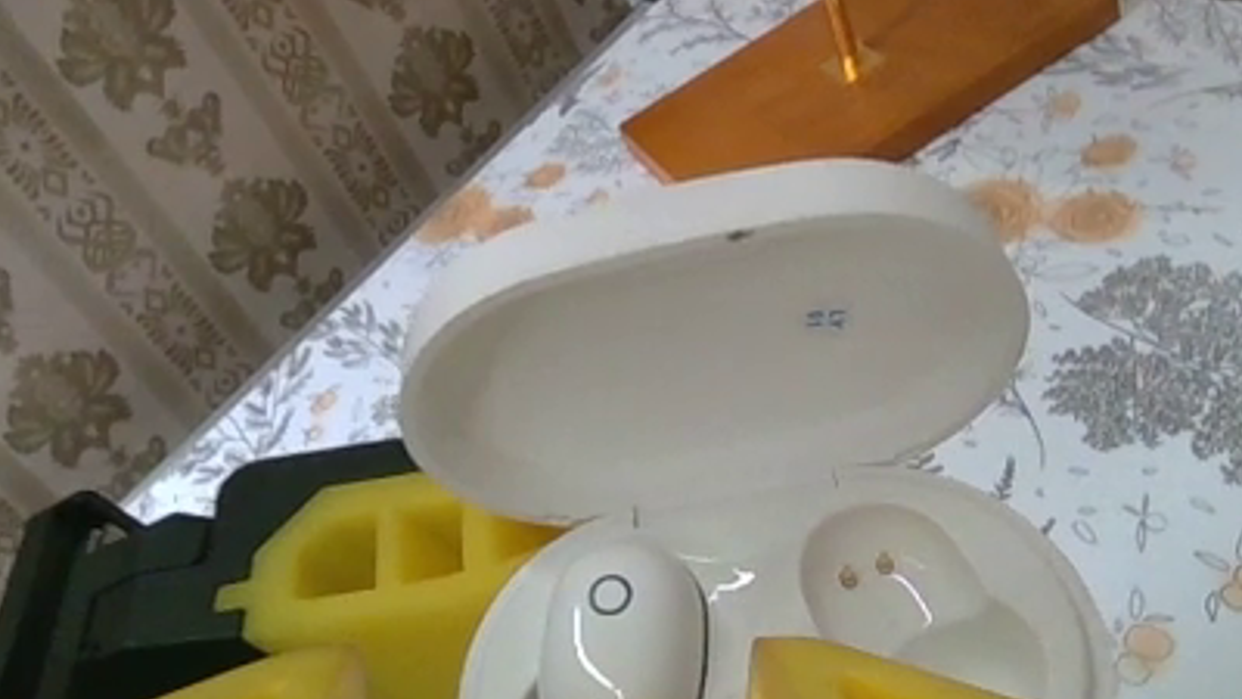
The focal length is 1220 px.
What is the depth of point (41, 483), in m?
0.65
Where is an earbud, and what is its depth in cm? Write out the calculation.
Location: (619, 678)
Endpoints: (538, 669), (703, 669)
Span in pixels = 703 − 538 = 165 px
Physical span ≈ 1.5 cm
Depth = focal length × physical span ÷ span in pixels = 1220 × 1.5 ÷ 165 = 11.1 cm
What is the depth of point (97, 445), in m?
0.66
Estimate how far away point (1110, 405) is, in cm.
41.9
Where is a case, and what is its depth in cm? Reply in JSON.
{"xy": [709, 365], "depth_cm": 11.9}
